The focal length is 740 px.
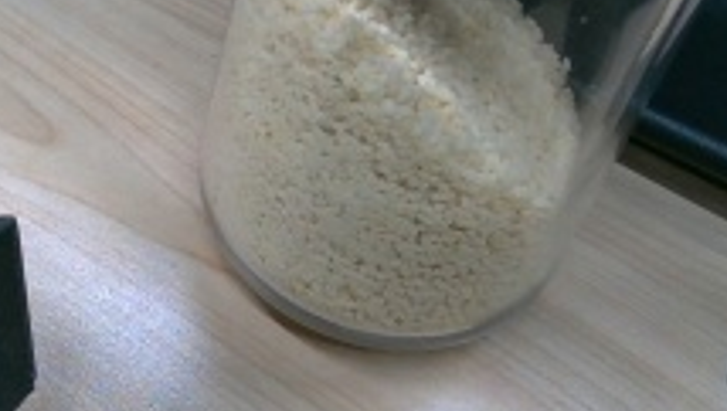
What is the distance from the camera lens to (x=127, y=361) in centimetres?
16.0

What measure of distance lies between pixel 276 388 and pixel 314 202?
0.152 ft

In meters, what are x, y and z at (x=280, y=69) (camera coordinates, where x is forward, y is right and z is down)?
(0.136, -0.016, -0.025)

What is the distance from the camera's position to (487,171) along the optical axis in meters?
0.14

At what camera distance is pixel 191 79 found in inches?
8.65

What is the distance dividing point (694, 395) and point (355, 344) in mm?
88

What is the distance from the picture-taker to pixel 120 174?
0.19 metres

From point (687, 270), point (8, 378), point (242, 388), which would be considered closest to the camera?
point (8, 378)

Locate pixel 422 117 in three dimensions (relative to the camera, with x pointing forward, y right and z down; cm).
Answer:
(13.1, 1.0, -1.6)

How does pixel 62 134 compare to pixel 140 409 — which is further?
pixel 62 134

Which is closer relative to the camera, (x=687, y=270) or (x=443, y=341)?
(x=443, y=341)

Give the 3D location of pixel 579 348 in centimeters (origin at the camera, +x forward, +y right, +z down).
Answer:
(19.1, 5.4, 3.6)

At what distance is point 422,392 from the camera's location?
172 millimetres

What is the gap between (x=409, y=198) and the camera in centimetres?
13.9

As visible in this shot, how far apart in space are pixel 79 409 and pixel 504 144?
0.331 ft

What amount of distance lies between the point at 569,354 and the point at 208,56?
0.14 metres

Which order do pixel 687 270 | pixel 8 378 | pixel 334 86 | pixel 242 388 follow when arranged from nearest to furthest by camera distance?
pixel 8 378 → pixel 334 86 → pixel 242 388 → pixel 687 270

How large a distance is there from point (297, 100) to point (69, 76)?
0.10m

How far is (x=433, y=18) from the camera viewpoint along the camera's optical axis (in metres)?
0.12

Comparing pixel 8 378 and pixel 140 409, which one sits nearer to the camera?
pixel 8 378

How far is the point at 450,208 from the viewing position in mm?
140

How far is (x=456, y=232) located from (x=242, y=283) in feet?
0.20

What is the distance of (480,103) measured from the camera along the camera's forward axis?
131 millimetres
